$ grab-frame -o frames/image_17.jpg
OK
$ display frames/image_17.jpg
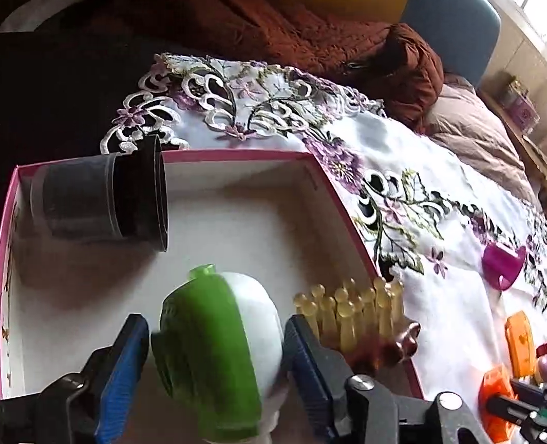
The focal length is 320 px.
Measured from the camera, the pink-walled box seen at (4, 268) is 0.10 meters away.
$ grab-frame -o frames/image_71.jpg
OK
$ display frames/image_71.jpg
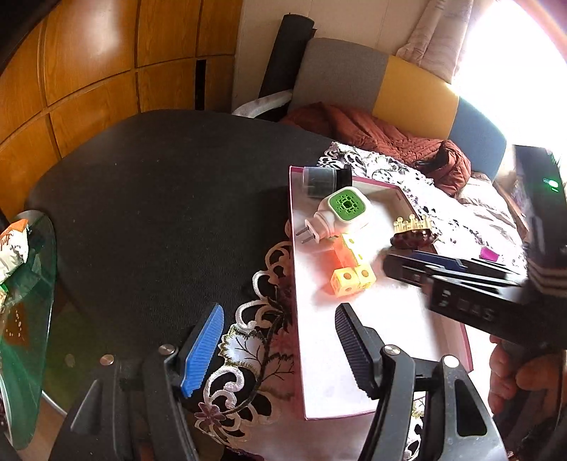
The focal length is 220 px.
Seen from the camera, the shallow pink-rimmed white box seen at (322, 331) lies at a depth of 0.18 meters.
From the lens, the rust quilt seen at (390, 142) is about 0.64 meters away.
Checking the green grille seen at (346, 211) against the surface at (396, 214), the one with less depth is the green grille seen at (346, 211).
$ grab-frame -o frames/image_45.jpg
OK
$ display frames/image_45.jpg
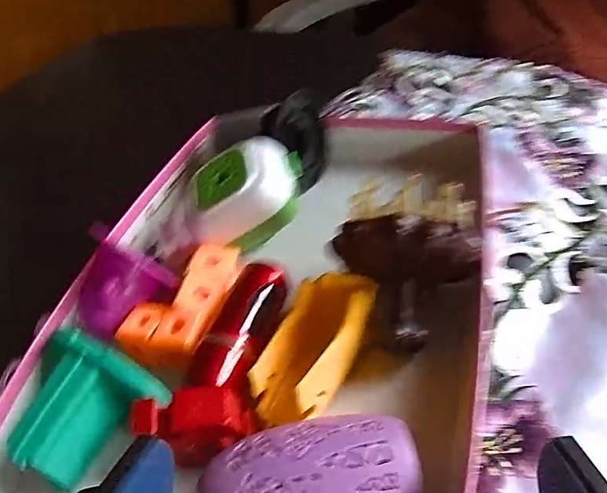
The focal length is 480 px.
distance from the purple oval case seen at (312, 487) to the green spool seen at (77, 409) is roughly 0.10 meters
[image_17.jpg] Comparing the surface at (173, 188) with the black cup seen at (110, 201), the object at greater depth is the surface at (173, 188).
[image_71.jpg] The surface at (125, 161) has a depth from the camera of 0.33 meters.
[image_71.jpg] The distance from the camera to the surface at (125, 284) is 0.18 meters.
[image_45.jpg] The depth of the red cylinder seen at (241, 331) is 0.19 meters.
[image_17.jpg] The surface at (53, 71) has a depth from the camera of 0.23 meters.
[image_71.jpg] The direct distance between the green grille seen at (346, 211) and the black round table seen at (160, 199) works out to 0.24 meters.
